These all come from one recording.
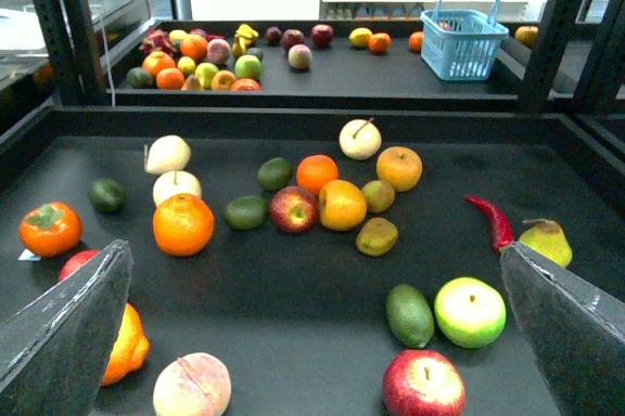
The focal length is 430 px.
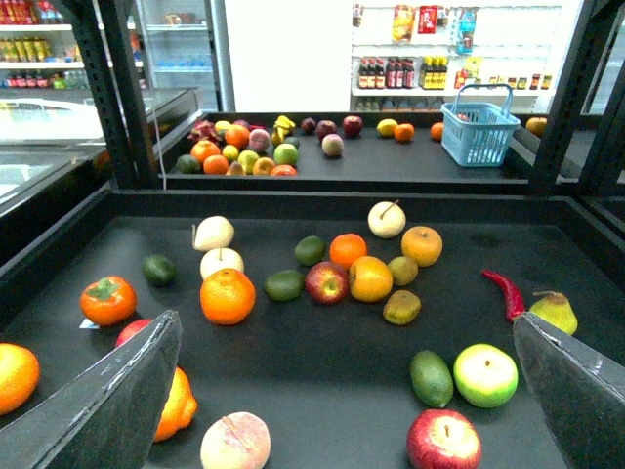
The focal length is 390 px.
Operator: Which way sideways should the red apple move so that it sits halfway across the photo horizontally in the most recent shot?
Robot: Left
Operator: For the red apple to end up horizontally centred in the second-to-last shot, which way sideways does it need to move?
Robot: Left
